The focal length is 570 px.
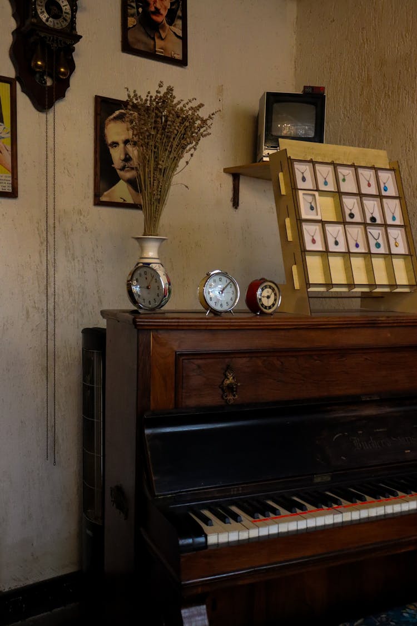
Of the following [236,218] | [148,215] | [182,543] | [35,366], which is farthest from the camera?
[236,218]

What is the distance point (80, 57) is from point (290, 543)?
7.52ft

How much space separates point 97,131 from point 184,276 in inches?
33.4

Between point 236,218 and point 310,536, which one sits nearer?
point 310,536

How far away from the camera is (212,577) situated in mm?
1500

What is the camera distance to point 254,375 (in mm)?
1924

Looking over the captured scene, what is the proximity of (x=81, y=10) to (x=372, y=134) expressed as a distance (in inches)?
61.1

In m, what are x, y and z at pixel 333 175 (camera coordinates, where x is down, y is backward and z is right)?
(-0.56, -2.33, 0.51)

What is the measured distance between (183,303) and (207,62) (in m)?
1.32

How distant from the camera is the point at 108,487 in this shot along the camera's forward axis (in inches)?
84.3

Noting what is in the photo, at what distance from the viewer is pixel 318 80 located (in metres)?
3.26

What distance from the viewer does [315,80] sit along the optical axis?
3.28 m

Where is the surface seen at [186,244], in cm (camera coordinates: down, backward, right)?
(-37, -305, -12)

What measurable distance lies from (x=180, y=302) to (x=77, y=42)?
4.37ft

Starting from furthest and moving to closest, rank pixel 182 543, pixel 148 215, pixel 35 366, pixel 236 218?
pixel 236 218 > pixel 35 366 > pixel 148 215 > pixel 182 543

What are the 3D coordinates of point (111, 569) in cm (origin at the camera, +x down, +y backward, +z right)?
(95, -212, -36)

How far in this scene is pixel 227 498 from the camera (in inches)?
68.5

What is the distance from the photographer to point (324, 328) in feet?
6.62

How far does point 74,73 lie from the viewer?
8.73 ft

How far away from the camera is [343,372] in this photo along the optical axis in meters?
2.07

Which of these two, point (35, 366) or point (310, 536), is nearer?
point (310, 536)

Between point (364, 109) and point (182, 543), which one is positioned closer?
point (182, 543)

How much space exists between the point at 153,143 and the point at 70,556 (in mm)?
1941
